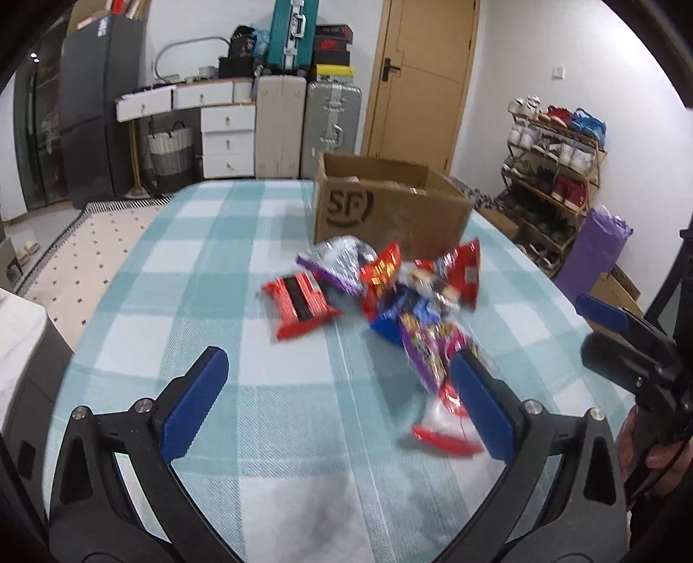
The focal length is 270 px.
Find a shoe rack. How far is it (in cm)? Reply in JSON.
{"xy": [513, 179], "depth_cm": 146.4}
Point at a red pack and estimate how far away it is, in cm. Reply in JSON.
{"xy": [304, 309], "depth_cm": 24.5}
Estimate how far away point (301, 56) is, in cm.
127.0
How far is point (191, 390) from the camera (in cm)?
7.3
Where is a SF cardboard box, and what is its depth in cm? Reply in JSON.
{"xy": [381, 202], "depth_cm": 32.2}
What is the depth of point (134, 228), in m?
1.178
